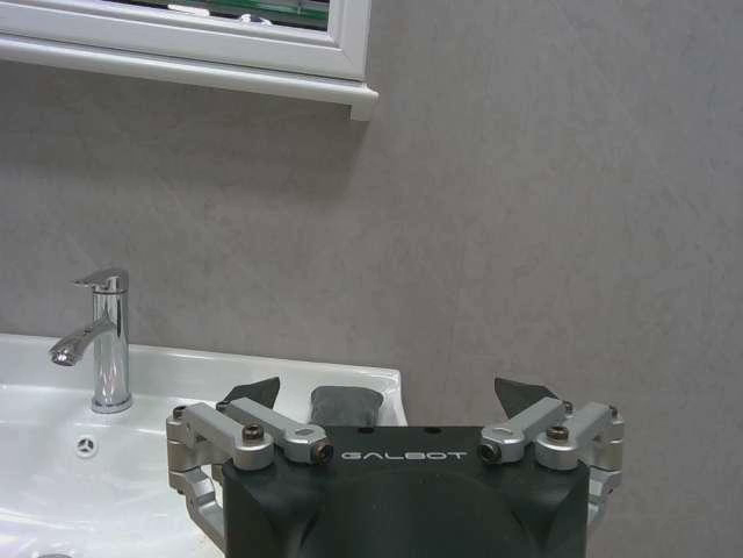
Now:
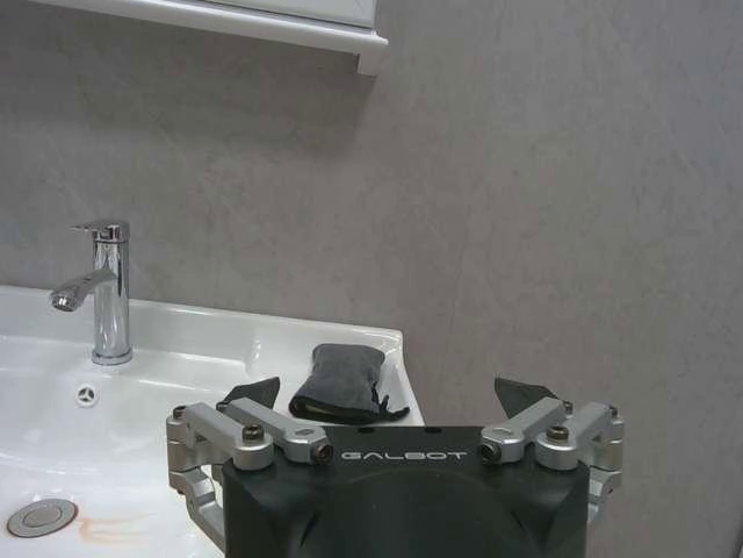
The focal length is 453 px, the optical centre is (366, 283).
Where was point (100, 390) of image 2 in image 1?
[99, 439]
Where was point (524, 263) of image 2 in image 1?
[520, 299]
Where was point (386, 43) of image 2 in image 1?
[376, 95]
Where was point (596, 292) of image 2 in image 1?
[592, 326]
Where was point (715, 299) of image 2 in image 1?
[712, 330]
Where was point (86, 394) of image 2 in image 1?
[85, 445]
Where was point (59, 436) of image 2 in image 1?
[58, 489]
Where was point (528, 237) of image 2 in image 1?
[523, 274]
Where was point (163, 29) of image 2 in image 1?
[160, 83]
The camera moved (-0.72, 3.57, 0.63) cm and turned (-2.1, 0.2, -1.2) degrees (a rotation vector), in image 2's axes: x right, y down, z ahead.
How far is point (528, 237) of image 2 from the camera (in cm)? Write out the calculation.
Same point in image 1: (523, 274)
Lens distortion: small
With the camera's turn undone = (523, 274) rotated by (2.1, -0.2, 1.2) degrees = (522, 261)
Parallax in y = 261 − 237 = 24 px
Pixels from centre = 261 − 283 = -22 px
Depth = (focal length × move down − pixels from centre × move ahead) ÷ parallax = (453 × 3.57 − (-22) × 0.63) ÷ 24 = (1617.21 − (-13.86)) ÷ 24 = 1631.07 ÷ 24 = 68.0 cm
